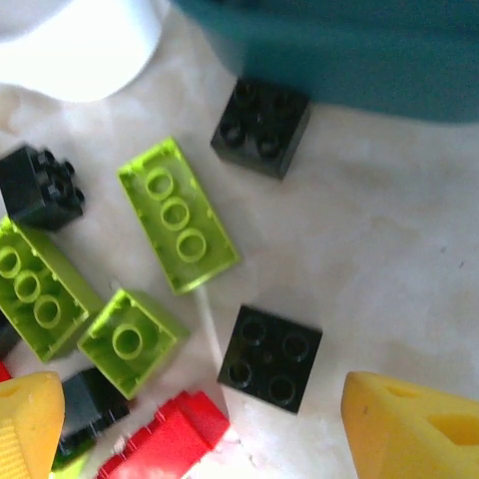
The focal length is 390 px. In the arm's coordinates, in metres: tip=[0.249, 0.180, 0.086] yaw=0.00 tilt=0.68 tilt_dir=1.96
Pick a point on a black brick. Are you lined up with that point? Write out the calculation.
Black brick: pixel (270, 357)
Going straight down, the gripper lands at: (245, 363)
Gap right in the picture ≈ 0.010 m
Gap up in the picture ≈ 0.002 m
Picture right, in the arm's axes = (cos(yaw), sin(yaw)) = (cos(0.00), sin(0.00)) = (1.000, 0.000)
Picture up, in the arm's axes = (-sin(yaw), cos(yaw)) = (0.000, 1.000)
Move = gap right × picture right + gap up × picture up = 0.010 × (1.000, 0.000) + 0.002 × (0.000, 1.000) = (0.010, 0.002) m
Goal = tip + move = (0.249, 0.180) + (0.010, 0.002) = (0.259, 0.182) m
Length of the move = √(0.010² + 0.002²) = 0.010 m
Lined up (within 0.02 m)? 0.010 < 0.02, so yes
